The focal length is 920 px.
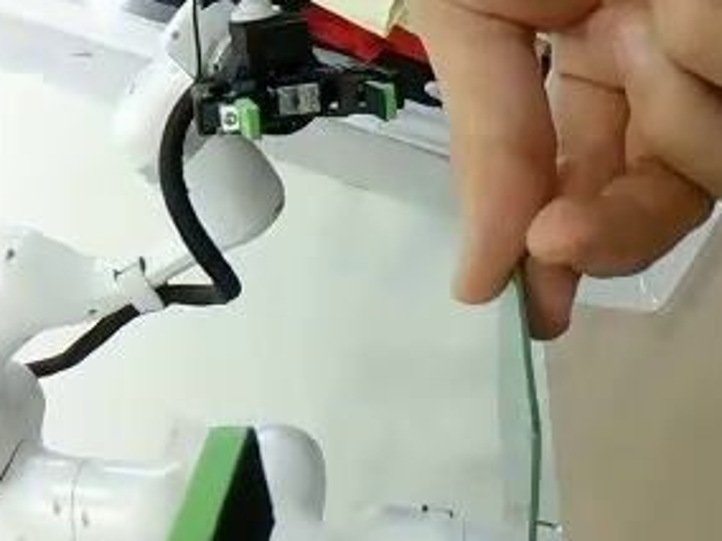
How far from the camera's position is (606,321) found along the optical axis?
0.725 m

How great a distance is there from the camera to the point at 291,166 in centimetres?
188.7

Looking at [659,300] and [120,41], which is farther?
[120,41]

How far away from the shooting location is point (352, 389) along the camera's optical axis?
216.1cm

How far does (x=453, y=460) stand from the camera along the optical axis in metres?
2.230

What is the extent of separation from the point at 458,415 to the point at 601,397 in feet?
4.889

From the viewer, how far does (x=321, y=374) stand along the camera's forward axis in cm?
215.0

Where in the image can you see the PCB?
(527, 407)

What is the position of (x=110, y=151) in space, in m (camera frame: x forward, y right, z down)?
(1.885, -0.534, -0.242)

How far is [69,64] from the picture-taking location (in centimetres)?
192.3

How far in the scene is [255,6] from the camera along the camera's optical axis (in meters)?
0.674

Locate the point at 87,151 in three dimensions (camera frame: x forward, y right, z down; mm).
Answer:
(1892, -588, -243)

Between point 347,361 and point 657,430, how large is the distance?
1.566 metres

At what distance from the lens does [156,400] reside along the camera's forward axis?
2277mm

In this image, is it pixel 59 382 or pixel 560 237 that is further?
pixel 59 382

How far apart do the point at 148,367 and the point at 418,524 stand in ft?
4.700

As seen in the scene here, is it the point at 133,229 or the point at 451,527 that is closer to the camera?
the point at 451,527

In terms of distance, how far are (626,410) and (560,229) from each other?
18.48 inches
